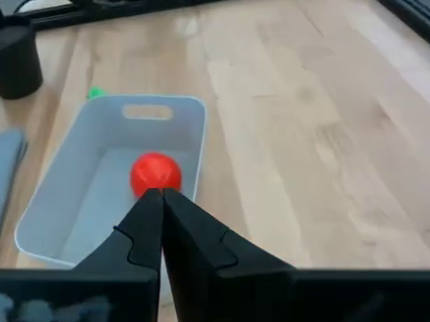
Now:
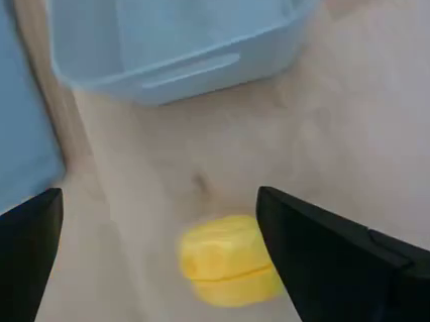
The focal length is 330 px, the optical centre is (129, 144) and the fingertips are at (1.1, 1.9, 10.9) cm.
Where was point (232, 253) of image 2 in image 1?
out of view
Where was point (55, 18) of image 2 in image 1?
[36, 196]
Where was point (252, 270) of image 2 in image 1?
out of view
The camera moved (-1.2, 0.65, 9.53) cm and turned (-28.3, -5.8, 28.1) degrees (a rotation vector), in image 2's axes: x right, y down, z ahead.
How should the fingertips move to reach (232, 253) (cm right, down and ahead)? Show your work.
In image 1: out of view, so can't triangulate
Depth ~ 18.0 cm
Right of the camera = (x - centre x) * depth / focal length = (232 - 129) * 18.0 / 330 = 5.6 cm
Down from the camera = (y - centre y) * depth / focal length = (253 - 144) * 18.0 / 330 = 5.9 cm
Offset = (right, down, depth) - fingertips = (5.6, 5.9, 18.0) - (1.1, 1.9, 10.9) = (4.5, 4.0, 7.1) cm
Would the fingertips close on that exact spot? no
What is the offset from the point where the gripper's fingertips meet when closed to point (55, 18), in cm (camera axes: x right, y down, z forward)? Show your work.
In image 1: (36, 196)
Lens distortion: small
Without the rotation = (36, 196) rotated by (28.3, 5.8, -28.1) degrees = (65, 66)
Parallax in y = 66 - 18 = 48 px
Pixels from centre = 66 - 144 = -78 px
Depth = (focal length * move down - pixels from centre * move ahead) / parallax = (330 * 0.65 - (-78) * 9.53) / 48 = (214.5 - (-743.34)) / 48 = 957.84 / 48 = 20.0 cm
Right of the camera = (x - centre x) * depth / focal length = (55 - 129) * 20.0 / 330 = -4.5 cm
Down from the camera = (y - centre y) * depth / focal length = (18 - 144) * 20.0 / 330 = -7.6 cm
Offset = (right, down, depth) - fingertips = (-4.5, -7.6, 20.0) - (1.1, 1.9, 10.9) = (-5.6, -9.5, 9.1) cm
Would the fingertips close on that exact spot? no
